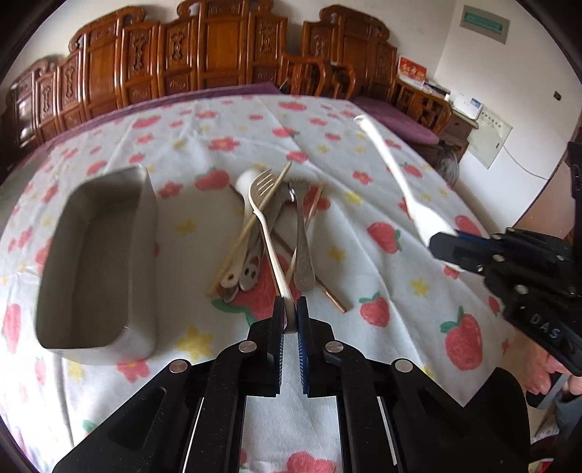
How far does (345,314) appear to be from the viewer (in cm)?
19.7

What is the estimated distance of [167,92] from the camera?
846 millimetres

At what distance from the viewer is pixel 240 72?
911mm

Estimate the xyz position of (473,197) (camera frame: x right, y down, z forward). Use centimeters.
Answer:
(141.6, -38.8, 127.1)

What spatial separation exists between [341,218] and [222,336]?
191mm

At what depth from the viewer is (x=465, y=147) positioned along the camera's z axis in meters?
1.217

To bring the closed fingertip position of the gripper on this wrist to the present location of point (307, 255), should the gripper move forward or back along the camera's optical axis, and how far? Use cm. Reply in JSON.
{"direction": "forward", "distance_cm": 8.6}

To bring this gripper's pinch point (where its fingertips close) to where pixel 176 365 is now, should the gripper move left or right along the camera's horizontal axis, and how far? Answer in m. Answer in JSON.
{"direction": "left", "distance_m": 0.041}

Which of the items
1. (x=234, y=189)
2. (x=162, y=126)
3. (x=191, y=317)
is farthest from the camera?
(x=162, y=126)

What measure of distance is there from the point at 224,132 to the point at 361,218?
297 millimetres

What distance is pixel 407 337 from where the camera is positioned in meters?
0.187

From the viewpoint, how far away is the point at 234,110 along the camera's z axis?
451 mm

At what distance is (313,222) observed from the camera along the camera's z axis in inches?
10.24

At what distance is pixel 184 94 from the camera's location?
2.758ft

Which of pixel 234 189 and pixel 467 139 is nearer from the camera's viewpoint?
pixel 234 189

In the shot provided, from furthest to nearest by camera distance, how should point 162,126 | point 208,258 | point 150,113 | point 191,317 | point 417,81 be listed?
point 417,81 → point 150,113 → point 162,126 → point 208,258 → point 191,317

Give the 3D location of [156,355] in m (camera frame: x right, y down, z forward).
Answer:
(-0.113, 0.091, 0.147)

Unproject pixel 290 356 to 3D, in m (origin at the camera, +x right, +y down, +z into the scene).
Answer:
(0.000, 0.089, 0.168)

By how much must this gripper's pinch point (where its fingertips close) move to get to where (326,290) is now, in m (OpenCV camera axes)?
(0.034, 0.006, 0.076)

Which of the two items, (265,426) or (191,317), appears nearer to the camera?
(265,426)

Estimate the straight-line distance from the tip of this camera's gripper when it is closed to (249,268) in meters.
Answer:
0.086

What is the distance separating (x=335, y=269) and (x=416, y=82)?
179.8 cm

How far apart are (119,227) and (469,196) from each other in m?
1.977

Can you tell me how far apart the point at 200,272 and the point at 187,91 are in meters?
1.170

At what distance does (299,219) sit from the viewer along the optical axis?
0.803ft

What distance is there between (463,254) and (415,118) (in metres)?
1.421
